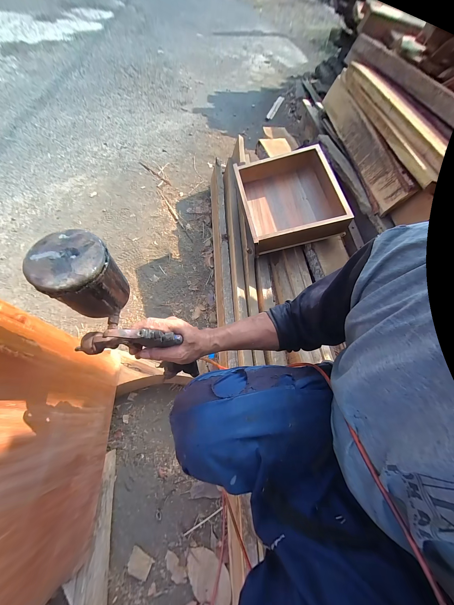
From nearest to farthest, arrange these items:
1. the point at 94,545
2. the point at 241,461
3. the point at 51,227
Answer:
the point at 241,461 < the point at 94,545 < the point at 51,227

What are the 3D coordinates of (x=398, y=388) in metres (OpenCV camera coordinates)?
(0.186, 0.094, 0.223)

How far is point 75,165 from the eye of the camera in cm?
150.7

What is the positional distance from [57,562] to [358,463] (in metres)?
0.59

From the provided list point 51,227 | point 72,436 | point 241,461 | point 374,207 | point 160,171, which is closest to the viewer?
point 241,461

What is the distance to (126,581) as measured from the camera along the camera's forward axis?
0.57m

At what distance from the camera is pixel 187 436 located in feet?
0.84

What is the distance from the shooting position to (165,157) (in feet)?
5.39

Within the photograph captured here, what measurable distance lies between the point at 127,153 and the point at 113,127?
0.59 meters

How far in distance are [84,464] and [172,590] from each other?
47.4 cm

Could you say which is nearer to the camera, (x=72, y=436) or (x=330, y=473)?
(x=330, y=473)

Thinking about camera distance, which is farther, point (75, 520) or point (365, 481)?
point (75, 520)

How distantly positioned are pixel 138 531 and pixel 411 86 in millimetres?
1897

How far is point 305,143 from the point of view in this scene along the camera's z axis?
1.10 meters

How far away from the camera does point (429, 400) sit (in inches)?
7.70

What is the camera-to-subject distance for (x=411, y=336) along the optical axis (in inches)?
8.26

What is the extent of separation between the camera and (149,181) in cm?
145.1

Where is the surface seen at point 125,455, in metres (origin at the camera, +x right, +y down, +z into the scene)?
(-0.345, 0.520, 0.696)

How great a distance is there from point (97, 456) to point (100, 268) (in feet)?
1.96

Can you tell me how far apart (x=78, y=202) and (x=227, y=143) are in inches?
50.28

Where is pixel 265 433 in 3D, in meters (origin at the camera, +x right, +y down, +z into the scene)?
(0.050, 0.172, 0.268)

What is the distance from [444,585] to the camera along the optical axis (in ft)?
0.89

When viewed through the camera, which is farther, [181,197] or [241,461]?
[181,197]
